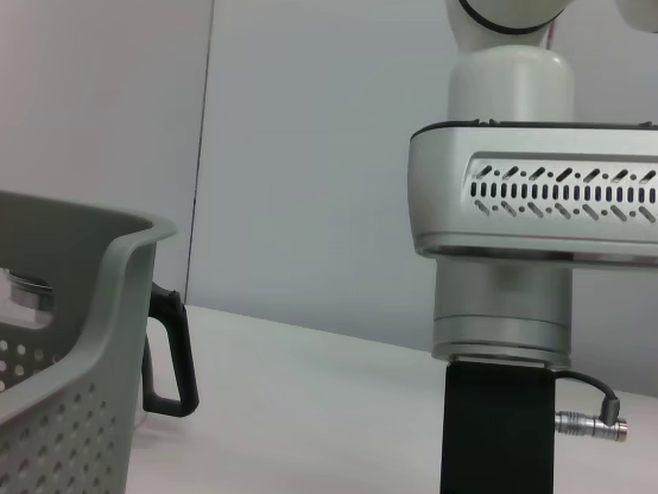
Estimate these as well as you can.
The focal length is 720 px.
Please tell me the depth of the spot at pixel <65, 489> as seen from the camera. Report lengths in cm. 24.7 centimeters
Is the spot at pixel <39, 172> or the spot at pixel <88, 298> the nearer one? The spot at pixel <88, 298>
Which one's further back, the spot at pixel <265, 130> or the spot at pixel <327, 493>? The spot at pixel <265, 130>
Let me know the depth of the spot at pixel <259, 481>. Report lengths in cm. 48.7 centimeters
